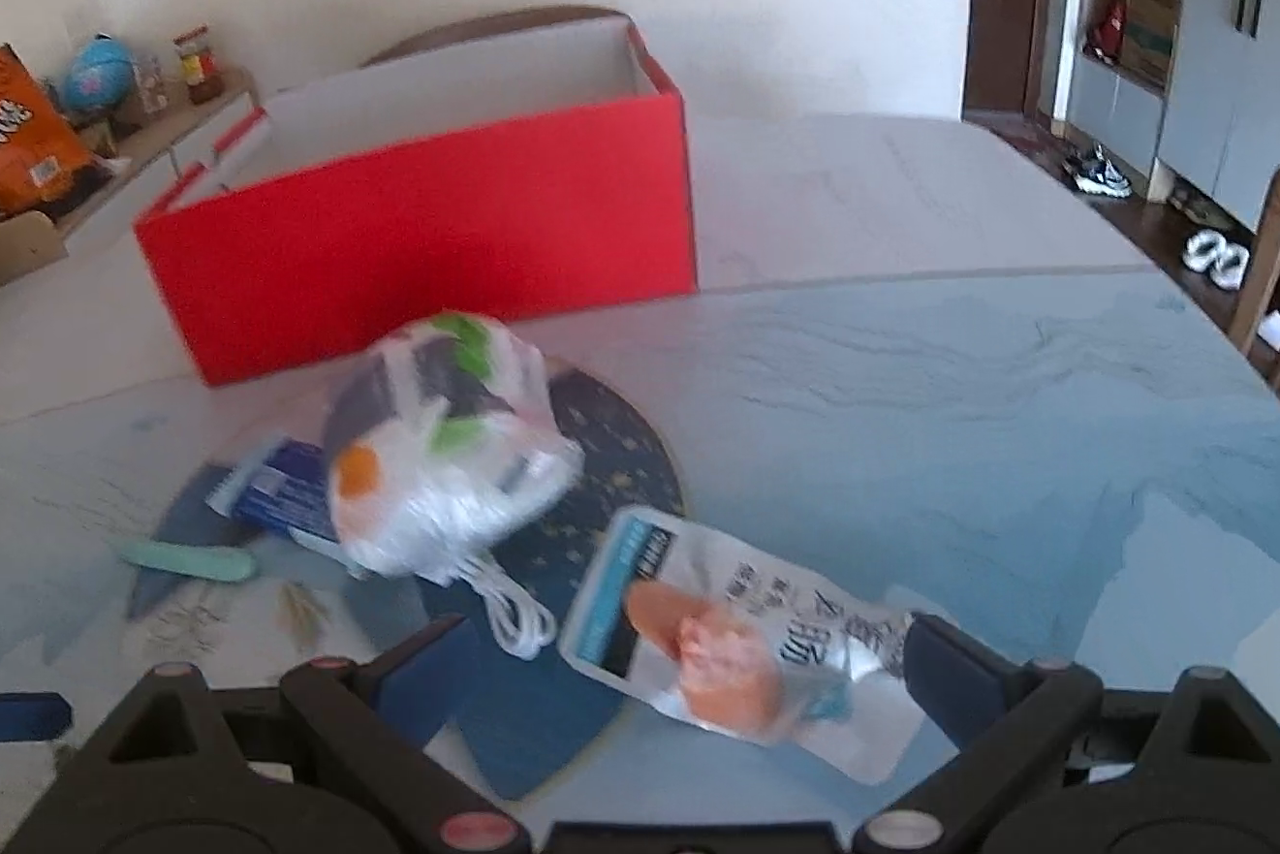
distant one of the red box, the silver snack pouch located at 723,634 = The red box.
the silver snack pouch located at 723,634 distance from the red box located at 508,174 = 21.4 cm.
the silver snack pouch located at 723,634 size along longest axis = 10.4 cm.
